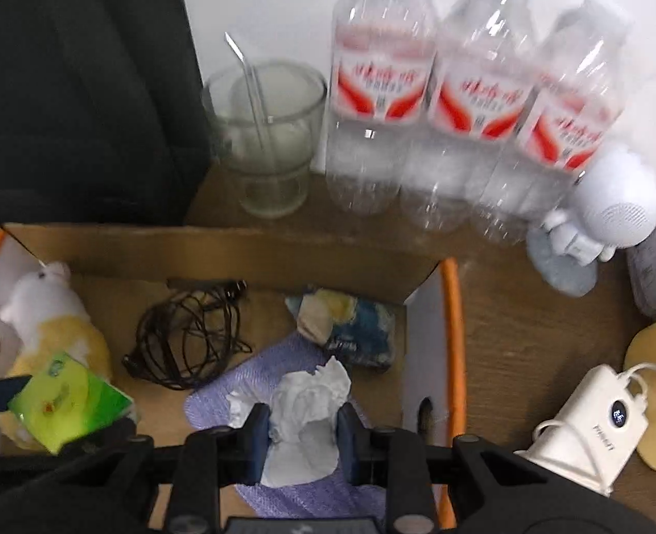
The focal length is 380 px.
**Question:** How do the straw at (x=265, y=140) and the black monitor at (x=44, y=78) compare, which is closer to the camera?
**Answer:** the black monitor

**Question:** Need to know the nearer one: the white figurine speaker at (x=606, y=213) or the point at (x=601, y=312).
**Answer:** the white figurine speaker at (x=606, y=213)

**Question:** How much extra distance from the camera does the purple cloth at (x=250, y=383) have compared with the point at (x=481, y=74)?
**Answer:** 43 millimetres

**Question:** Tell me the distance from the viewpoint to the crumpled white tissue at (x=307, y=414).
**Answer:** 128 millimetres

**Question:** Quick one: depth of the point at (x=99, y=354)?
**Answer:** 208 millimetres

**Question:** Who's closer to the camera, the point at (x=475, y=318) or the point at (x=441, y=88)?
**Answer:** the point at (x=441, y=88)

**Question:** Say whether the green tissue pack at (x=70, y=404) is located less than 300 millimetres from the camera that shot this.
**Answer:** yes

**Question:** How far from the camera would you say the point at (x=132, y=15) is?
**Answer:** 168 millimetres

